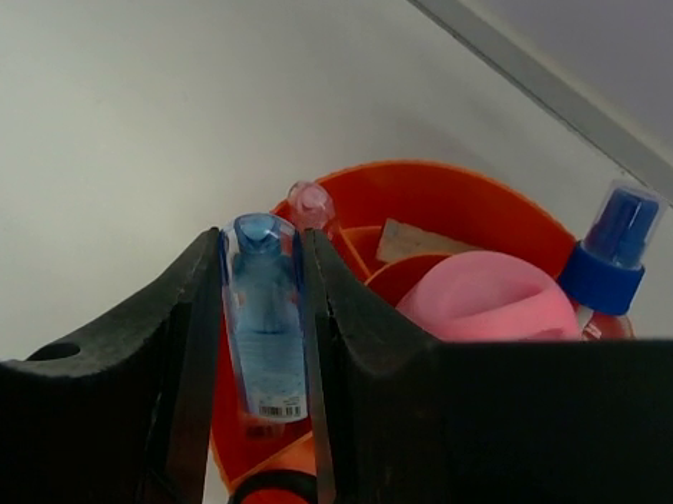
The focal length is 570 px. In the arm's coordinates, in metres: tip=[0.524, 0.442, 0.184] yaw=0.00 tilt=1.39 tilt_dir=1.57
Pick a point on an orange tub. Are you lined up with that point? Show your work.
Orange tub: pixel (441, 198)
Spot straight below the gripper: (263, 243)
Gap right in the picture ≈ 0.071 m
Gap up in the picture ≈ 0.045 m
Picture right, in the arm's axes = (cos(yaw), sin(yaw)) = (cos(0.00), sin(0.00)) = (1.000, 0.000)
Picture up, in the arm's axes = (-sin(yaw), cos(yaw)) = (0.000, 1.000)
Move = gap right · picture right + gap up · picture up = 0.071 · (1.000, 0.000) + 0.045 · (0.000, 1.000) = (0.071, 0.045) m
Target = tip + move = (0.524, 0.442) + (0.071, 0.045) = (0.595, 0.487) m
Length of the move = √(0.071² + 0.045²) = 0.084 m
Lined up (within 0.02 m)? 0.084 ≥ 0.02, so no
